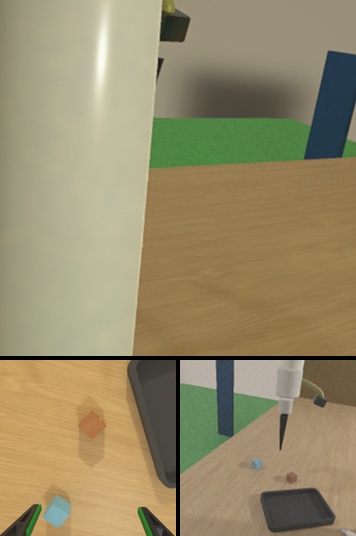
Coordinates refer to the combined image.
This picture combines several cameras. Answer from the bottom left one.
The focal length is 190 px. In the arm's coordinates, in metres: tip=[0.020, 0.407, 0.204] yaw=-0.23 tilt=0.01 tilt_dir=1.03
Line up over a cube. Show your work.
Cube: pixel (92, 425)
Going straight down, the gripper lands at: (90, 457)
Error right in the picture ≈ 0.002 m
Error up in the picture ≈ 0.051 m
Picture right, in the arm's axes = (cos(yaw), sin(yaw)) = (cos(-0.23), sin(-0.23)) = (0.974, -0.228)
Picture up, in the arm's axes = (-sin(yaw), cos(yaw)) = (0.228, 0.974)
Move = error right * picture right + error up * picture up = 0.002 * (0.974, -0.228) + 0.051 * (0.228, 0.974) = (0.014, 0.049) m
New position = tip + move = (0.020, 0.407) + (0.014, 0.049) = (0.034, 0.456) m
Length of the move = sqrt(0.014^2 + 0.049^2) = 0.051 m
Lined up before the move (within 0.02 m)? 0.051 >= 0.02, so no
